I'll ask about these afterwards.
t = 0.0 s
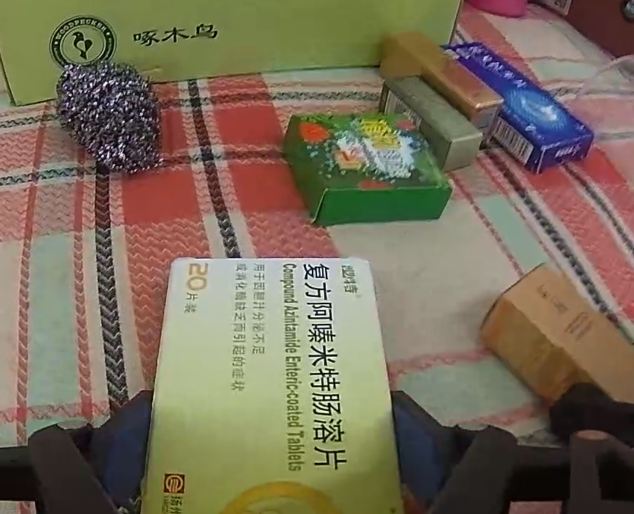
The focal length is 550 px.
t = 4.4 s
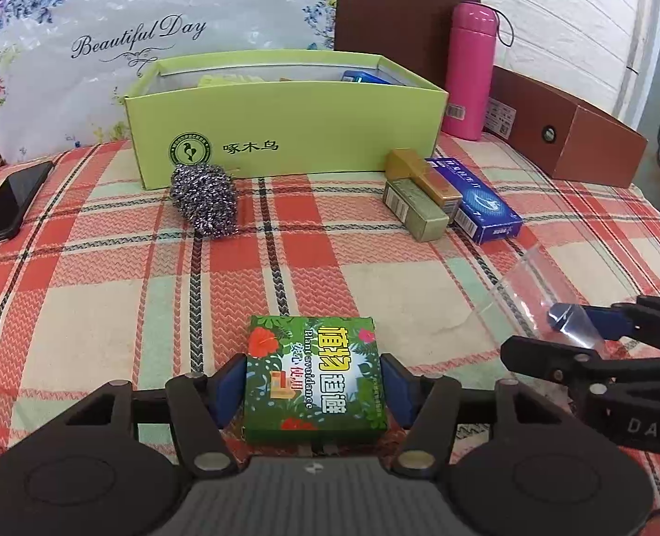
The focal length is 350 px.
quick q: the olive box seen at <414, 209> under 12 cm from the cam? Nope.
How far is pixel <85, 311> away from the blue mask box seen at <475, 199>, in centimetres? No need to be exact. Approximately 31 cm.
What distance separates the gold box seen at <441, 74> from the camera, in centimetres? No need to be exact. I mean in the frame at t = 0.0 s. 29 cm or so.
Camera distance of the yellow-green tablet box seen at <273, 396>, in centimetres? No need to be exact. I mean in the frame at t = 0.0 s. The depth is 14 cm.
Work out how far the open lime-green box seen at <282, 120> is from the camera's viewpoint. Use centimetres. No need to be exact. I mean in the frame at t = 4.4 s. It's 26 cm away.
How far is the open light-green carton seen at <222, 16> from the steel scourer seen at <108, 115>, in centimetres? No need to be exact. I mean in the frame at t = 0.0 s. The distance is about 10 cm.
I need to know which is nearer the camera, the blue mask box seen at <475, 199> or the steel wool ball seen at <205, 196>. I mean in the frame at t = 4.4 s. Going with the steel wool ball.
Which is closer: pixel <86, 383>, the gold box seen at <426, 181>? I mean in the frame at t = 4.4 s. Pixel <86, 383> sits closer.
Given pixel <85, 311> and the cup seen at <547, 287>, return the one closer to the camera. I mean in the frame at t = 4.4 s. Pixel <85, 311> is closest.
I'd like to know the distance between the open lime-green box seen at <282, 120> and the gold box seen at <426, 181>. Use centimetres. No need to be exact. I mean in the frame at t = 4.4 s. That's roughly 13 cm.
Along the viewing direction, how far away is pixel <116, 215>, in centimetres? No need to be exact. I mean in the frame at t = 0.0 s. Its depth is about 22 cm.
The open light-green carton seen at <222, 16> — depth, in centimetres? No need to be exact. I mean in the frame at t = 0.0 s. 28 cm.
